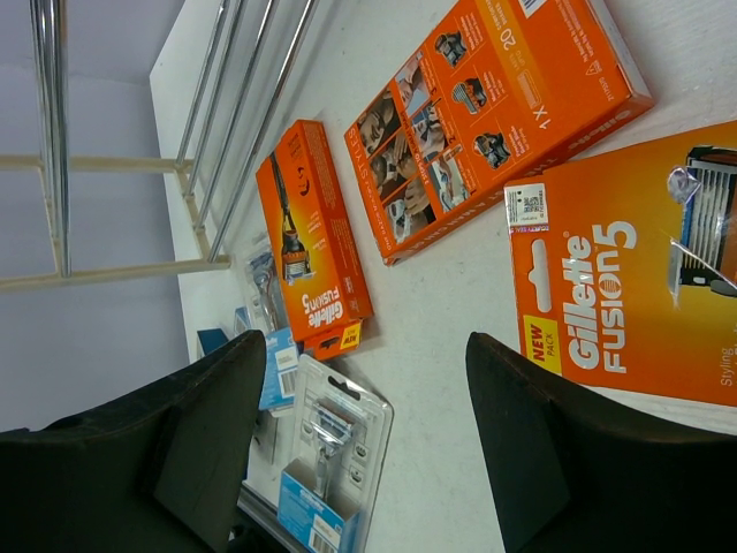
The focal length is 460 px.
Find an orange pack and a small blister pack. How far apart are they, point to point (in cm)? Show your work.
Orange pack: at (316, 256), depth ≈ 38.0 cm
Small blister pack: at (331, 477), depth ≈ 41.0 cm
Offset in the image plane ≈ 20.0 cm
Depth offset = 41.0 - 38.0 = 3.0 cm
Straight-line distance = √(offset in the image plane² + depth offset²) = √(20.0² + 3.0²) = 20.2 cm
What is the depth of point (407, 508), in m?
0.36
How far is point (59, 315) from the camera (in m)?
0.75
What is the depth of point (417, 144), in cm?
26.9
